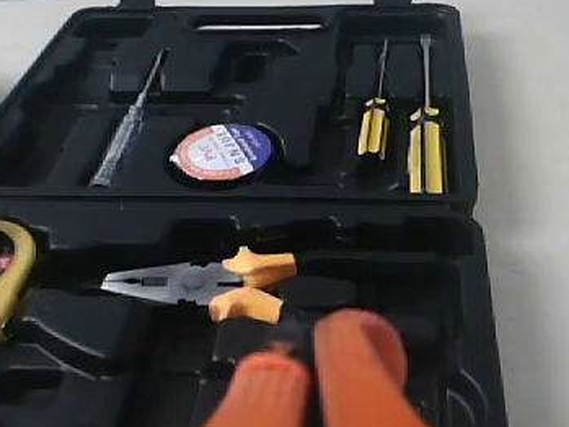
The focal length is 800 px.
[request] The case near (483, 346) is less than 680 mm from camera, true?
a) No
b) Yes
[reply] b
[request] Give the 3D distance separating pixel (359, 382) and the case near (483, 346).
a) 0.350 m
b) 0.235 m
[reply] b
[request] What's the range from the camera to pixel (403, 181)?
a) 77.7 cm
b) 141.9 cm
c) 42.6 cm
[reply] c
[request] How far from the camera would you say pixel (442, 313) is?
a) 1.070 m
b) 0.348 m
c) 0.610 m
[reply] b
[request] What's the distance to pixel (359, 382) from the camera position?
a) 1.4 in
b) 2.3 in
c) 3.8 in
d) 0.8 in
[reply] c
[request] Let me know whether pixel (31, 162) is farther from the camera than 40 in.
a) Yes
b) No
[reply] b
